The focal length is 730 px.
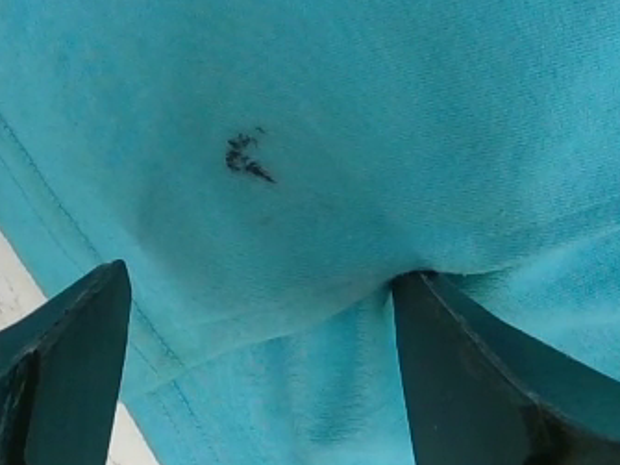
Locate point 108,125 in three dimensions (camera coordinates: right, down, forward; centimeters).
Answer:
(-4.2, -2.2, 14.7)

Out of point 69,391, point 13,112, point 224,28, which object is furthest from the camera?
point 13,112

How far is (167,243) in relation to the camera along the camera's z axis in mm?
157

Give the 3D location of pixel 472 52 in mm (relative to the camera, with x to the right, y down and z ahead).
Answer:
(27, -30, 119)

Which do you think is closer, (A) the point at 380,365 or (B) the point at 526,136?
(B) the point at 526,136

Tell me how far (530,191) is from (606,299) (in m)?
0.027

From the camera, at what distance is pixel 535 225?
0.130m

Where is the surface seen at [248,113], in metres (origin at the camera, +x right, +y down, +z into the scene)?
(-0.012, -0.023, 0.137)

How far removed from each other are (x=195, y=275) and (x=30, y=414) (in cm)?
7.2

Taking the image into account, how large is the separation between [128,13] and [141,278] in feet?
0.201

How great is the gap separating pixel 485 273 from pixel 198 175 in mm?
59

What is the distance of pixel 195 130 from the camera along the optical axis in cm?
14.3

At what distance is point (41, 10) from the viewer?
0.451ft

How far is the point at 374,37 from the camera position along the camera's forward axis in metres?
0.123

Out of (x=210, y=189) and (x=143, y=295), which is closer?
(x=210, y=189)

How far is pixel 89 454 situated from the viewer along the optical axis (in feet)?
0.385

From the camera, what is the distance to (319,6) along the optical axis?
123 millimetres

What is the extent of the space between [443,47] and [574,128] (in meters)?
0.025

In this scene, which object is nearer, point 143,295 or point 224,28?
point 224,28

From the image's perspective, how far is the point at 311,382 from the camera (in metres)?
0.169

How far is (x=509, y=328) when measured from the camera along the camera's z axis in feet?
0.353

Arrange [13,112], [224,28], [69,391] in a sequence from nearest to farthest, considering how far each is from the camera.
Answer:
[69,391], [224,28], [13,112]

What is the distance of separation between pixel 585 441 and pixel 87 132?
11.7 cm
